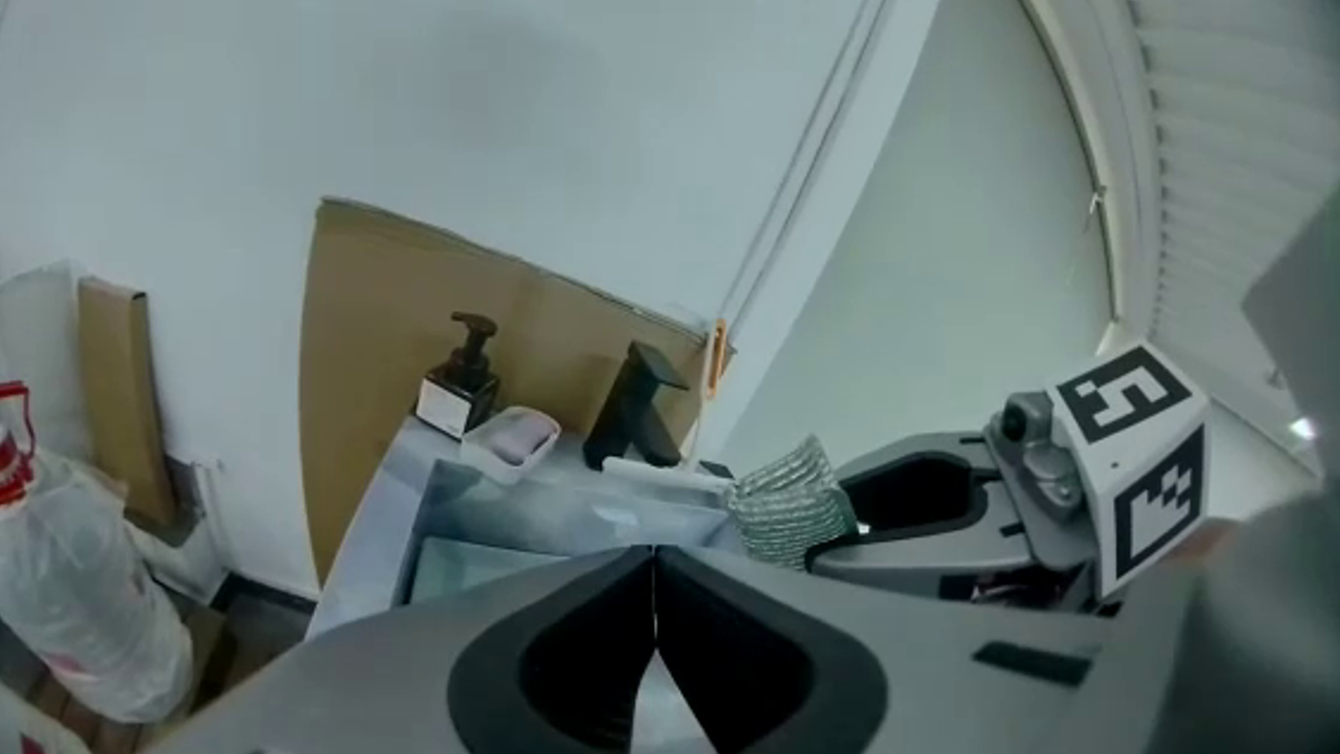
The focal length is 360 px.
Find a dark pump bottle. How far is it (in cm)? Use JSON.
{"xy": [467, 377], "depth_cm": 38.0}
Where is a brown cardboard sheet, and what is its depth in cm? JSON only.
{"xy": [389, 281], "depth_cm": 39.7}
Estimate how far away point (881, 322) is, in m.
0.705
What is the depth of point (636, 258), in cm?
48.7
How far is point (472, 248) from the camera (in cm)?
41.3
